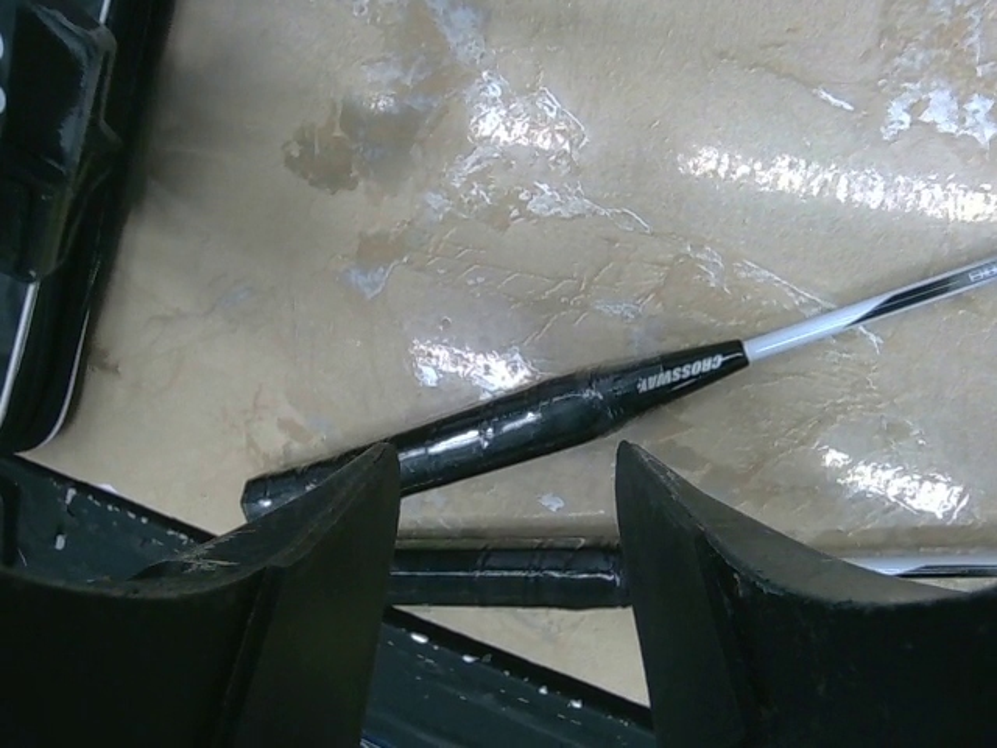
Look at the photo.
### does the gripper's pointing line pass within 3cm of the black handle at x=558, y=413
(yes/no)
no

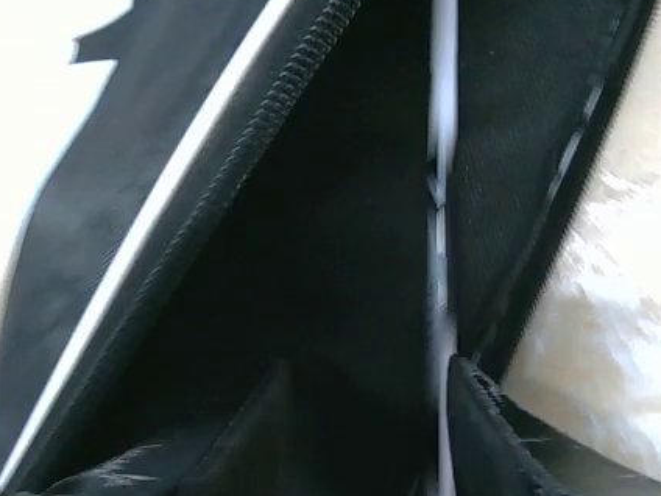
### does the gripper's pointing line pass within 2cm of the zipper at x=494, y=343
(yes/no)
no

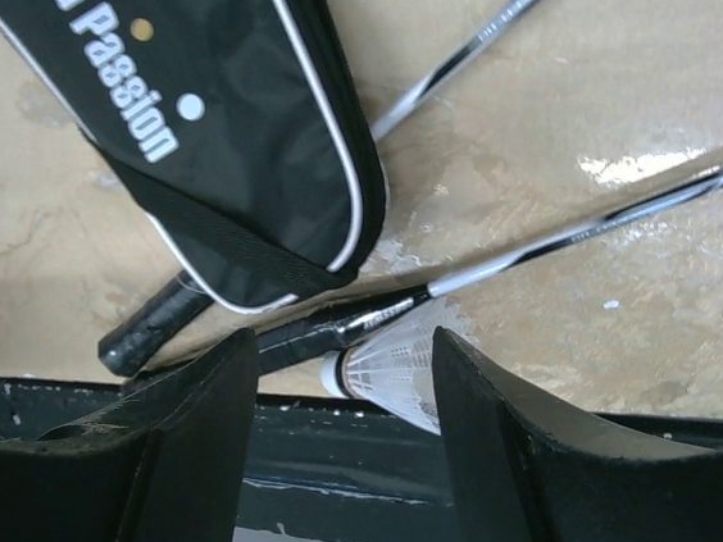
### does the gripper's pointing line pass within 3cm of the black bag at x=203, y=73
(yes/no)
no

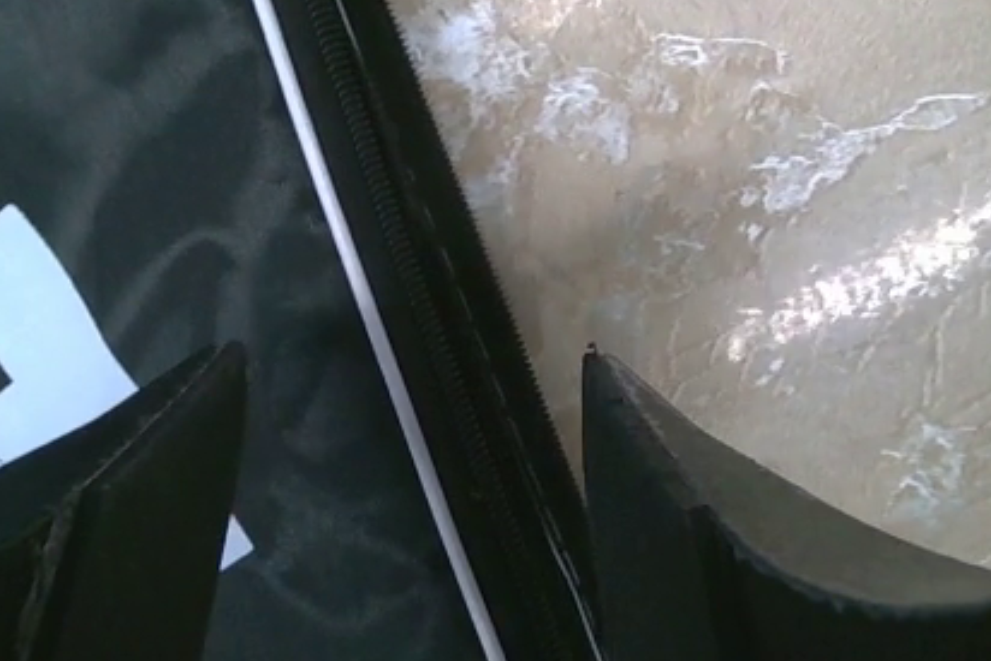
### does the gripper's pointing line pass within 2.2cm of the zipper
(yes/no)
no

